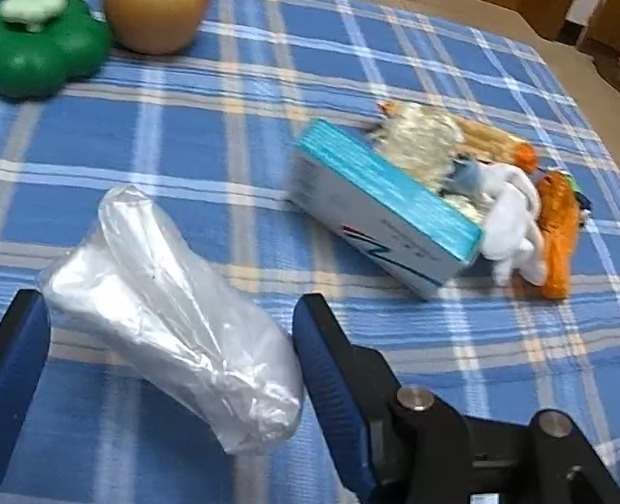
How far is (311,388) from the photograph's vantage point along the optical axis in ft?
0.366

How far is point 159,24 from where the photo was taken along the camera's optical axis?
0.258m

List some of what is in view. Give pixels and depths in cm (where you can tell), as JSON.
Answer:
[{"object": "blue plaid tablecloth", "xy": [183, 156], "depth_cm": 24.3}, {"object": "crumpled clear plastic bag", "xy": [175, 319]}, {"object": "teal box", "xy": [386, 217], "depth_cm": 20.6}, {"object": "apple", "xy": [156, 2], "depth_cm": 24.8}, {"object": "green flower-shaped box", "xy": [32, 42], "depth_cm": 22.3}]

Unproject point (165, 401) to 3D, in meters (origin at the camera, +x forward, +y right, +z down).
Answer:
(0.173, -0.050, 0.056)

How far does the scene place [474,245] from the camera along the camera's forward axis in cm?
20.0

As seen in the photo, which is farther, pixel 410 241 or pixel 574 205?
pixel 574 205

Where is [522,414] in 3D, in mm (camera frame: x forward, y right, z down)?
(218, 106, 79)

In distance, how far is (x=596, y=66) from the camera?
212.0 centimetres

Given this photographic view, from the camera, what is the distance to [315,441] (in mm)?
183

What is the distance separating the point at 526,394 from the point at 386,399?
0.568ft

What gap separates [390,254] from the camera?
0.224 metres

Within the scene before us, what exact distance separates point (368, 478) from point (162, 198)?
0.589 feet

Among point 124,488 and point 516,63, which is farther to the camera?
point 516,63

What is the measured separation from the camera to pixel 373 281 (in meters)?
0.236

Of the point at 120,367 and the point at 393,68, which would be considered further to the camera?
the point at 393,68

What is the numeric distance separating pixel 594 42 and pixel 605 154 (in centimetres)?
235.5

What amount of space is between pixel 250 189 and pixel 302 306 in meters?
0.135

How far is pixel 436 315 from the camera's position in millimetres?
235
